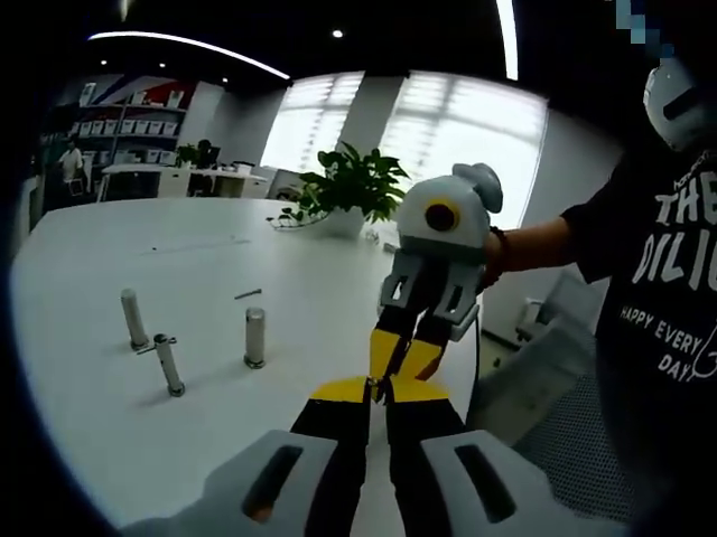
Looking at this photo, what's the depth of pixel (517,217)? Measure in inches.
approx. 80.3in
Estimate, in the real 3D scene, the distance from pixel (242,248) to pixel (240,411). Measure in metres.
approx. 0.412m
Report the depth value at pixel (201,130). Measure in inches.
approx. 128.8in
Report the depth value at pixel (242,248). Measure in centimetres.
approx. 48.3cm
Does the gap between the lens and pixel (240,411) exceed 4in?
yes
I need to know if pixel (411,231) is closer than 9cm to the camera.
no
